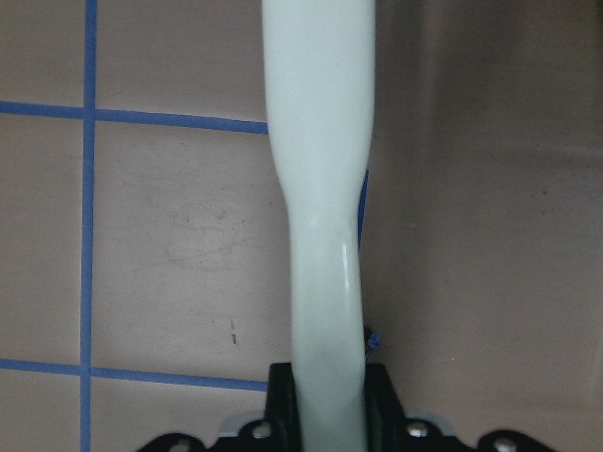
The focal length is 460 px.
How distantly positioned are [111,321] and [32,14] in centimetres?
27.5

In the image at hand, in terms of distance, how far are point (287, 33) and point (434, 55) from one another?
0.275 meters

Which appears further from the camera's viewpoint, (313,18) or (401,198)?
(401,198)

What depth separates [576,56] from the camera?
387mm

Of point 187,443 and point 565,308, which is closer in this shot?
point 187,443

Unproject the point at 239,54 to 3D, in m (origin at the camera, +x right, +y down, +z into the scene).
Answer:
(-0.052, -0.146, 0.389)

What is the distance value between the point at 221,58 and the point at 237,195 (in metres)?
0.117

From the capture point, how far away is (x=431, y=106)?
0.395 m

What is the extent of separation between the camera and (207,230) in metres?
0.413

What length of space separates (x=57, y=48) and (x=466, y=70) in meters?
0.348

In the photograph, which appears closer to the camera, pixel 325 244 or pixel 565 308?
pixel 325 244

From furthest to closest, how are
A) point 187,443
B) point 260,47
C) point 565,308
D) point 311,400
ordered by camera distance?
1. point 565,308
2. point 260,47
3. point 311,400
4. point 187,443

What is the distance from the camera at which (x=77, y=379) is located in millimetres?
435

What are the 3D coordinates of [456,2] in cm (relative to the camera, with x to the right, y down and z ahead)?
(12.8, -18.5, 38.1)

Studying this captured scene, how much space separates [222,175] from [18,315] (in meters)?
0.234

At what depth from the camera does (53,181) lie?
406 mm

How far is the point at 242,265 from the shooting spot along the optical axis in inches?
16.44

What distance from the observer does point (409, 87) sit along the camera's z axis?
392 millimetres

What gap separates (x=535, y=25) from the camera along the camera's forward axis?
38.4cm

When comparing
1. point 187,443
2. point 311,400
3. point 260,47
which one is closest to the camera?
point 187,443

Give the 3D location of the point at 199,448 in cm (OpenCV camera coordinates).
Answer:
(-2.3, 5.1, 10.5)

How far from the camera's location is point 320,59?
15.0 cm

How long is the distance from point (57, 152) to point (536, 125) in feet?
1.367
